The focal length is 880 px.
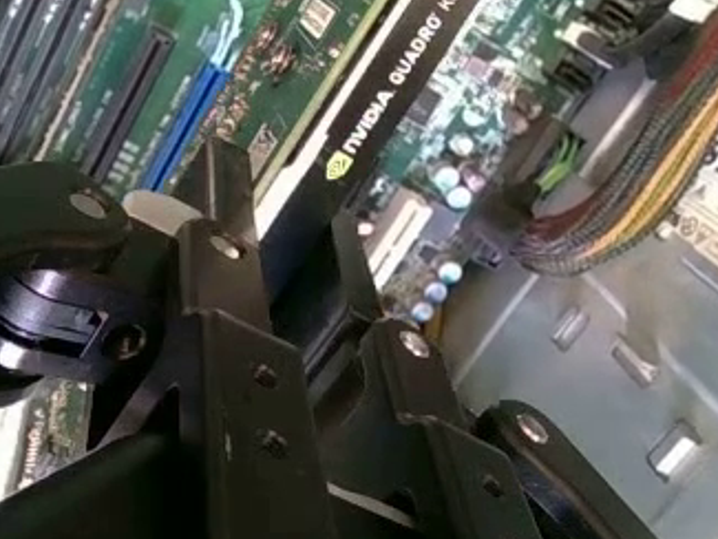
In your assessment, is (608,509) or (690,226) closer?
(608,509)

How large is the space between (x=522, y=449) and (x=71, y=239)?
0.063 metres

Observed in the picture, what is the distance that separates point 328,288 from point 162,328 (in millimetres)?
34

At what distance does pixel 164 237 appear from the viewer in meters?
0.121

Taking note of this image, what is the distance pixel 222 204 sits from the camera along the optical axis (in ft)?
0.423

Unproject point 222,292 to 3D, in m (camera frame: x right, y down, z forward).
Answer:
(-0.017, 0.003, 0.107)

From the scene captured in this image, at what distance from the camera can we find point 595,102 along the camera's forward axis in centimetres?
30.3

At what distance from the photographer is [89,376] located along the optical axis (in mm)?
109

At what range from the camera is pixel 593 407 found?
10.06 inches

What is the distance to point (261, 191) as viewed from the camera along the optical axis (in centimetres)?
13.7

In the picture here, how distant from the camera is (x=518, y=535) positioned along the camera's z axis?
0.297 ft

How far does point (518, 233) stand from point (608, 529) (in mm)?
148

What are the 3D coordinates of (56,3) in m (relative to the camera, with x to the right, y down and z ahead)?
(-0.092, -0.081, 0.254)

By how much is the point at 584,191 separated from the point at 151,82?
0.143 metres

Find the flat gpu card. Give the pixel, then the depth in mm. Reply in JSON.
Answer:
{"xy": [392, 38], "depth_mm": 130}

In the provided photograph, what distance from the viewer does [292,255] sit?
14.2 centimetres

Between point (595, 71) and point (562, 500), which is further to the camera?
point (595, 71)

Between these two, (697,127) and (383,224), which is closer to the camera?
(697,127)
